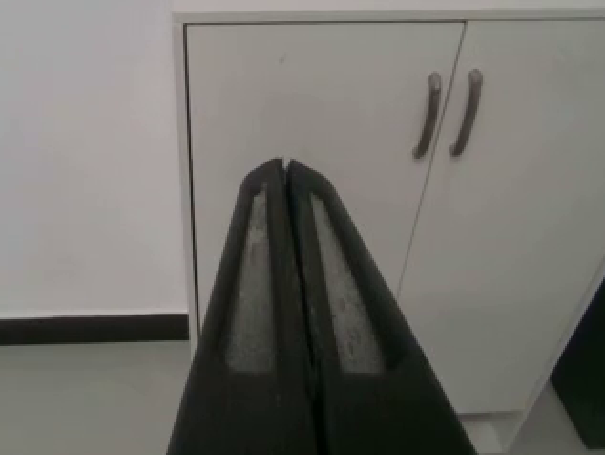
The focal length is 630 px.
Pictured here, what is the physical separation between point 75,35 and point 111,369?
1.896 feet

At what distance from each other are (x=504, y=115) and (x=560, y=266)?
232 millimetres

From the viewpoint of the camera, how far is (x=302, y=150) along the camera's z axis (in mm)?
561

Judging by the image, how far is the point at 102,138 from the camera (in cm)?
82.4

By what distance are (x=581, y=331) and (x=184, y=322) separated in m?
0.636

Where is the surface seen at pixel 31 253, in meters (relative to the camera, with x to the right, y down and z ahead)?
(-0.424, 0.041, 0.941)

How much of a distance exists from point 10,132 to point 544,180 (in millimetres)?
650

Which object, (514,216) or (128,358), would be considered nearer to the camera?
(514,216)

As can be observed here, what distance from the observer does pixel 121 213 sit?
913 mm

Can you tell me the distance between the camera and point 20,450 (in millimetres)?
941

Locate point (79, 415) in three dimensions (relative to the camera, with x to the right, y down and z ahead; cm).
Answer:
(-36.2, 30.5, 98.9)

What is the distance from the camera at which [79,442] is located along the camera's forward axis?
960 millimetres

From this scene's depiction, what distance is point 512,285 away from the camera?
0.739m

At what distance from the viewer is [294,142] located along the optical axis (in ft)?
1.822

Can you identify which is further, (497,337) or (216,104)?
(497,337)

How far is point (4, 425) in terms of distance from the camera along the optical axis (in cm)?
96.4

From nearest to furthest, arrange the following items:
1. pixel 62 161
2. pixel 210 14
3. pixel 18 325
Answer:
pixel 210 14 → pixel 62 161 → pixel 18 325

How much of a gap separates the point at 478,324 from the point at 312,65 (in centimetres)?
41.9

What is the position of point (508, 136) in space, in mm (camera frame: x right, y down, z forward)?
(187, -84, 596)

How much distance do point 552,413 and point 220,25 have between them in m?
0.890

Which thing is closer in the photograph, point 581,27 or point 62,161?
point 581,27

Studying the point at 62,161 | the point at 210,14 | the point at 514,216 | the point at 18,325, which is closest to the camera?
the point at 210,14

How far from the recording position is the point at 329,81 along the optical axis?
1.709 feet
